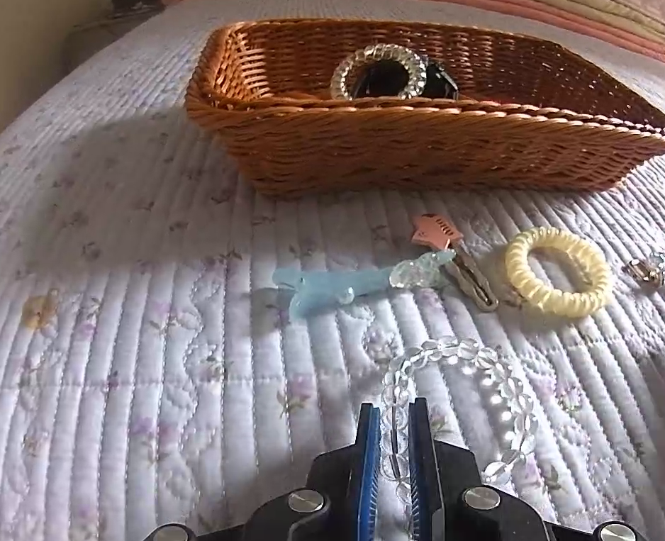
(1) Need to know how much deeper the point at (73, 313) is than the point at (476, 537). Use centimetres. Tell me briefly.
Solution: Close to 9.5 cm.
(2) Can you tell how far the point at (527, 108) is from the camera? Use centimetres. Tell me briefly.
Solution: 17.5 cm or so.
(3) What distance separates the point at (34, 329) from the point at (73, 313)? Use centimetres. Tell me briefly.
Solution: Around 2.1 cm.
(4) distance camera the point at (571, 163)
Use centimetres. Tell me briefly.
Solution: The camera is 21.8 cm from the point at (571, 163).
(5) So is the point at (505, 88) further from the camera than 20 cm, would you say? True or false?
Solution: true
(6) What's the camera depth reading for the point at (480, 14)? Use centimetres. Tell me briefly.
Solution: Looks like 84.3 cm.
